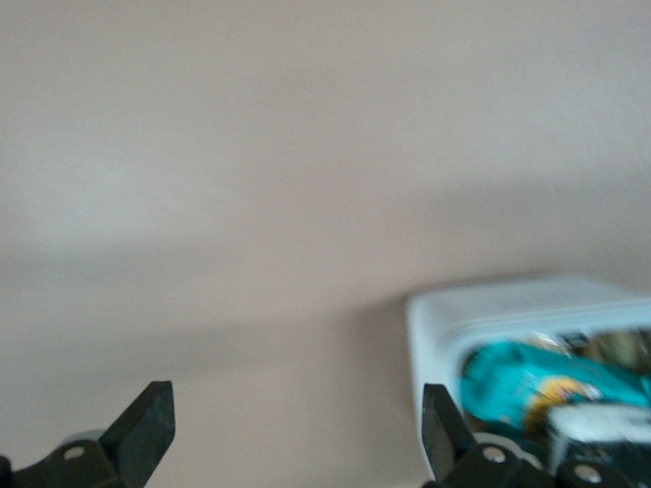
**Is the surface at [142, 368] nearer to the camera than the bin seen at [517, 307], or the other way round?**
the bin seen at [517, 307]

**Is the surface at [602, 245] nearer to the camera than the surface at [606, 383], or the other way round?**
the surface at [606, 383]

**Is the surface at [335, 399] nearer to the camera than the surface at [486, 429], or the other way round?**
the surface at [486, 429]

